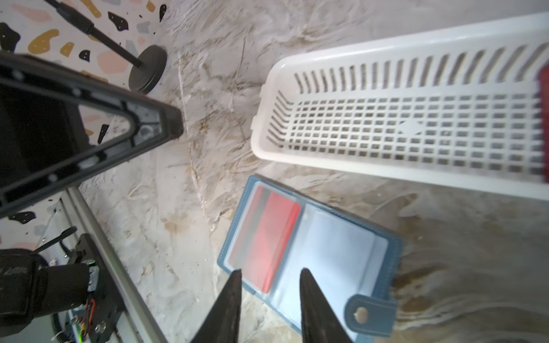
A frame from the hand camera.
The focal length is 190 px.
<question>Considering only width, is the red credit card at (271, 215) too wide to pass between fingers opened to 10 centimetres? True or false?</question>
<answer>false</answer>
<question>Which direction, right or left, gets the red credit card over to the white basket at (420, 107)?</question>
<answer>right</answer>
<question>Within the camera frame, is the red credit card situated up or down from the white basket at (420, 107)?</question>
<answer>down</answer>
